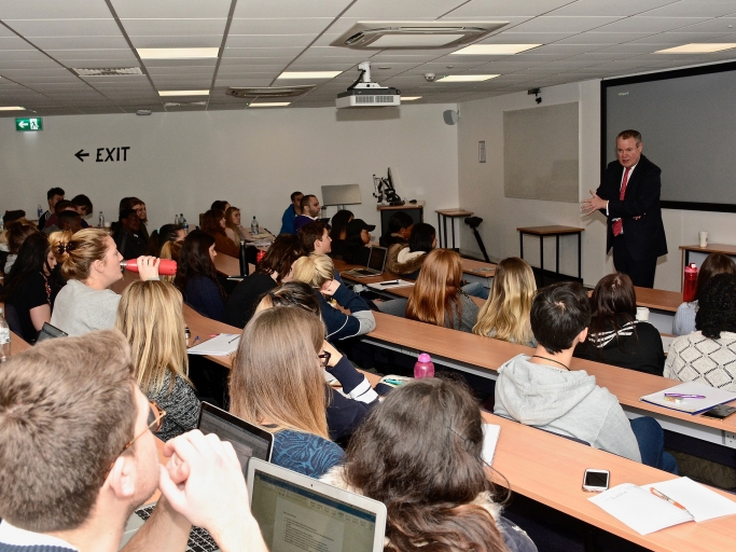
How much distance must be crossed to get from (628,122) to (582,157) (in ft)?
3.31

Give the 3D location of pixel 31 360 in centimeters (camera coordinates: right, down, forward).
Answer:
(-49, 12, 110)

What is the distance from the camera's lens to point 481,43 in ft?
18.9

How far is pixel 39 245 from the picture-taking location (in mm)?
4912

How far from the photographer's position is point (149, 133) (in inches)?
478

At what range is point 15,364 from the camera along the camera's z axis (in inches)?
43.3

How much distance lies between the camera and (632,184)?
6916 millimetres

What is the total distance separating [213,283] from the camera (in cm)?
550

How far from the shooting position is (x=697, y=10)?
4.70 meters

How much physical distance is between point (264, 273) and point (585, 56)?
146 inches

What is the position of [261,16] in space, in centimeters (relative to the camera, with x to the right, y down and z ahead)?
(-60, -146, 424)

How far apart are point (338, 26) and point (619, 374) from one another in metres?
2.68

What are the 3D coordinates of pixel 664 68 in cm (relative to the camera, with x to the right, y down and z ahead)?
(316, -221, 805)

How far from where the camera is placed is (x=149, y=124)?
1210 centimetres

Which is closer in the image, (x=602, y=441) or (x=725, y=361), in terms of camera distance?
(x=602, y=441)

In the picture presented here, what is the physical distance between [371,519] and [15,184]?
39.2 ft

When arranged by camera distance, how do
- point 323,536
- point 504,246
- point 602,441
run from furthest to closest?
point 504,246, point 602,441, point 323,536

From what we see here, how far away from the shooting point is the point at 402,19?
452cm

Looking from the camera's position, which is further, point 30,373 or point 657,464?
point 657,464

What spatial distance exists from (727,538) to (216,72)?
6.01 m

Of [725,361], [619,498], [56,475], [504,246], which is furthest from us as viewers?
[504,246]

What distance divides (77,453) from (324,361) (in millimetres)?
1868

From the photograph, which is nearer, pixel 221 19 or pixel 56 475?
pixel 56 475
